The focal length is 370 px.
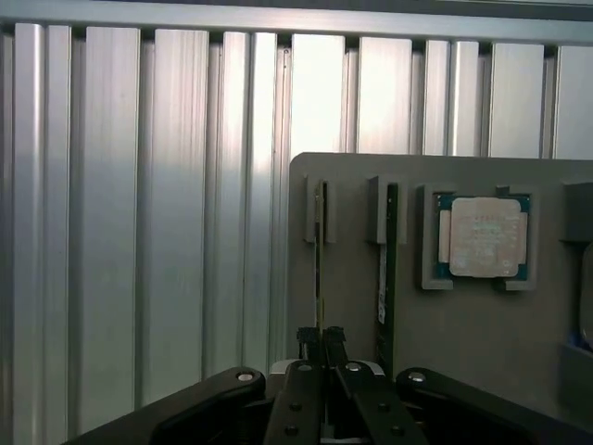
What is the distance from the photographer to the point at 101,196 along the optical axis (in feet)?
0.700

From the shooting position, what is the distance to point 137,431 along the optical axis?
0.076 metres

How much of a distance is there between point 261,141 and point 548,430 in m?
0.183

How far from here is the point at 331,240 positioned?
0.618 feet

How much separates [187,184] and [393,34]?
0.151 meters

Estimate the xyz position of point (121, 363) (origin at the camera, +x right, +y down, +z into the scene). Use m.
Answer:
(-0.103, 0.081, 0.215)

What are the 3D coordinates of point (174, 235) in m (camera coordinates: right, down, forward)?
(-0.071, 0.005, 0.215)

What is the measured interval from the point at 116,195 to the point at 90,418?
0.134 metres

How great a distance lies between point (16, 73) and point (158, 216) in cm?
11.8

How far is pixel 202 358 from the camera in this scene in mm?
216

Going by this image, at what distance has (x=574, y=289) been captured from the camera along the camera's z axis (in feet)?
0.694

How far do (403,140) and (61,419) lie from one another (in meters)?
0.263

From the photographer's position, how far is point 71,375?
0.215 meters

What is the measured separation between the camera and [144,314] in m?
0.215

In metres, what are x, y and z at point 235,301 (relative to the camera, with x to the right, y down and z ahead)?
(-0.035, 0.044, 0.216)

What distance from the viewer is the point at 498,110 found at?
217 mm

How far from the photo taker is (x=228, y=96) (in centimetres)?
21.5

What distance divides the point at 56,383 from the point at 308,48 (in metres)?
0.249
